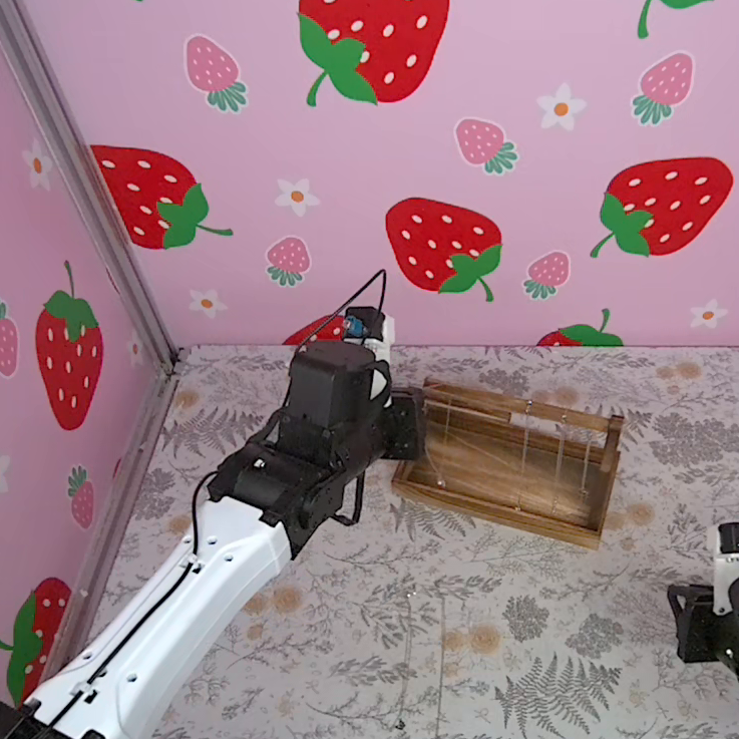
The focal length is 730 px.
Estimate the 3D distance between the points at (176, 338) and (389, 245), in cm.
42.2
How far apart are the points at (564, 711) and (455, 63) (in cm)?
80.4
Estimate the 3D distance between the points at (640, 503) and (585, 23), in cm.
62.9
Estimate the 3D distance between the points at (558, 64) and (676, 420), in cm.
54.9
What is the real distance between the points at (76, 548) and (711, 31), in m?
1.07
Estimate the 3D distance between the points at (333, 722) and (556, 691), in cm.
26.6
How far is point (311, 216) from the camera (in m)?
1.08
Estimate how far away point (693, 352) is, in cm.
124.1
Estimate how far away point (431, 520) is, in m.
1.03
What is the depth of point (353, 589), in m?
0.97
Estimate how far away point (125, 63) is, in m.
0.90
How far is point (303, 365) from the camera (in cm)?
56.5
